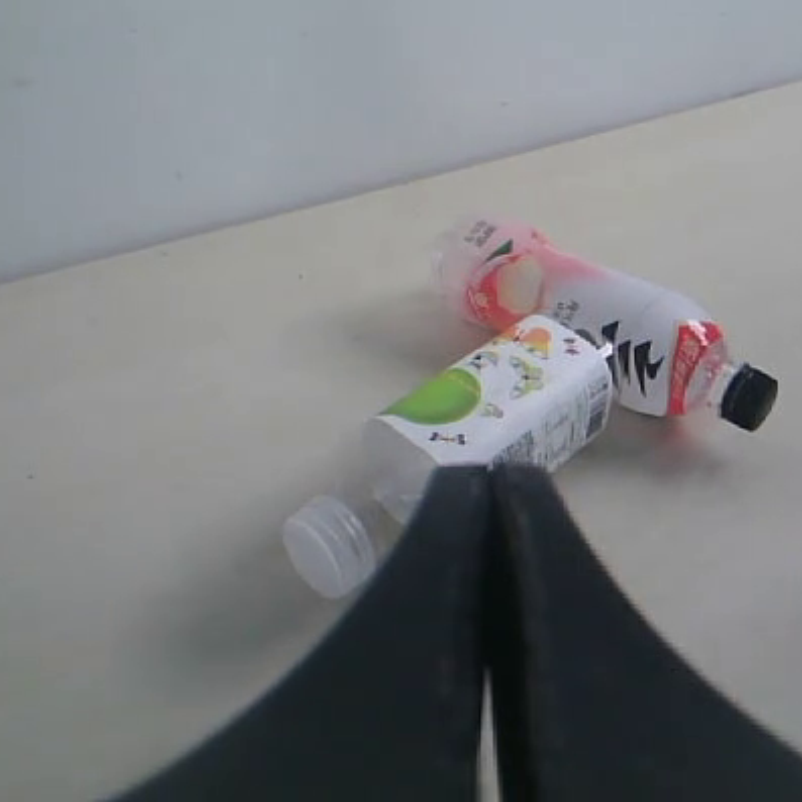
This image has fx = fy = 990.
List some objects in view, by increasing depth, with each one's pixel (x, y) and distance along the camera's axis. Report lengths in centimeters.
white bottle: [538, 392]; 46.3 cm
white bottle: [669, 358]; 49.8 cm

